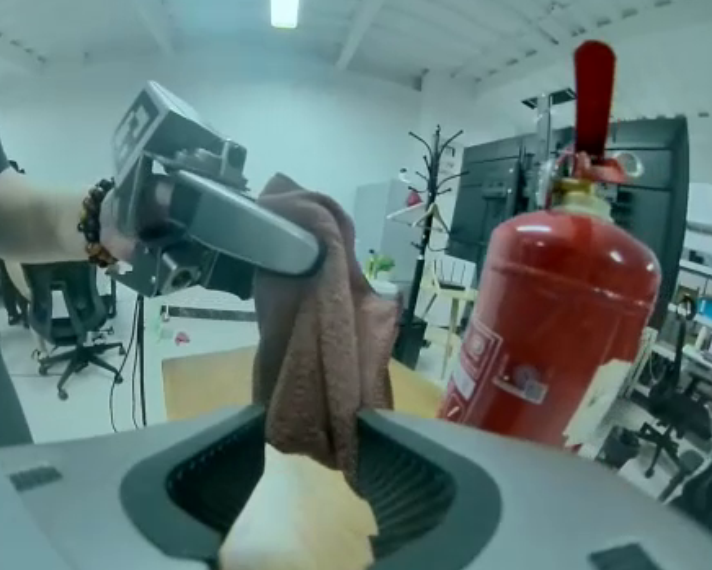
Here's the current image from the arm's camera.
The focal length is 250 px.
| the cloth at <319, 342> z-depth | 0.11 meters |
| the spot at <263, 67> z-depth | 1.79 meters |
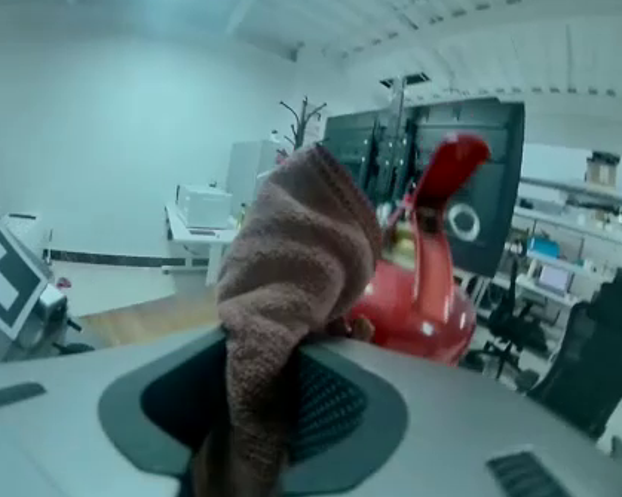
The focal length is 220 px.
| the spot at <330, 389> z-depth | 0.07 meters |
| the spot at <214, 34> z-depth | 1.55 meters |
